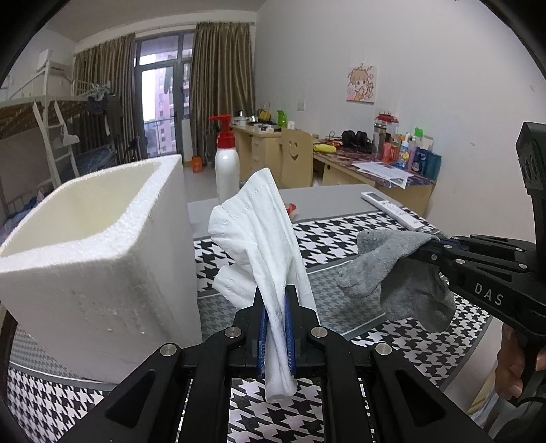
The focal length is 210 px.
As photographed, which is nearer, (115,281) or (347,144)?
(115,281)

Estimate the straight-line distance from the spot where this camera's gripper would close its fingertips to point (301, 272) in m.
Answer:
0.02

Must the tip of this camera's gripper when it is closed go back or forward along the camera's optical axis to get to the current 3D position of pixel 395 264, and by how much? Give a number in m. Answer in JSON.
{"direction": "forward", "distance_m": 0.025}

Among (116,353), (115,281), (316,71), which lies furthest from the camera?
(316,71)

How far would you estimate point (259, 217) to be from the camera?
0.14 meters

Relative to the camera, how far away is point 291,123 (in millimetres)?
1673

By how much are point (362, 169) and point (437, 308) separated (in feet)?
2.48

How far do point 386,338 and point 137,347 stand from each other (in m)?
0.24

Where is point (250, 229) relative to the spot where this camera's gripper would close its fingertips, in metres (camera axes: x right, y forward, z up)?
(-0.015, 0.006, 0.039)

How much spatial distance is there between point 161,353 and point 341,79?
6.079ft

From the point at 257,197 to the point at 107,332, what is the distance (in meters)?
0.13

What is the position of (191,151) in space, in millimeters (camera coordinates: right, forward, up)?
(-1424, 3237, 1482)

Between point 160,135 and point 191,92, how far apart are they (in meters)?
0.90

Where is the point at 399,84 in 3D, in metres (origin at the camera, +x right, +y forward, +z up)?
(0.756, 0.838, 0.918)

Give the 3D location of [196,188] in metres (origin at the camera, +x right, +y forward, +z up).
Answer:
(-0.964, 2.451, 0.606)

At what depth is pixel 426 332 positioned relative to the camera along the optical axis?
191mm

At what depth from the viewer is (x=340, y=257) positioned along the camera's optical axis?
313 mm

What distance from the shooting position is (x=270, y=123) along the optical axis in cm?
243.6

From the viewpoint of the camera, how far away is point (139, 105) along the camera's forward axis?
94.53 inches

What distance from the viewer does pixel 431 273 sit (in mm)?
132

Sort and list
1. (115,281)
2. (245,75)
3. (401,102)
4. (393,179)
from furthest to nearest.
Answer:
(245,75), (401,102), (393,179), (115,281)

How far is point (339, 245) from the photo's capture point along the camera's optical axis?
33.7 centimetres

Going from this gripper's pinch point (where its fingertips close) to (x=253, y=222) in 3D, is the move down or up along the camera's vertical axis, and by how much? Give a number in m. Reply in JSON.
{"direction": "up", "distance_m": 0.044}

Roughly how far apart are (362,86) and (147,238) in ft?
5.33

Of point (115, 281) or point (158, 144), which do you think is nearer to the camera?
point (115, 281)

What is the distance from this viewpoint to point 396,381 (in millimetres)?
47

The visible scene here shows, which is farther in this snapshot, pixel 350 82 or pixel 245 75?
pixel 245 75
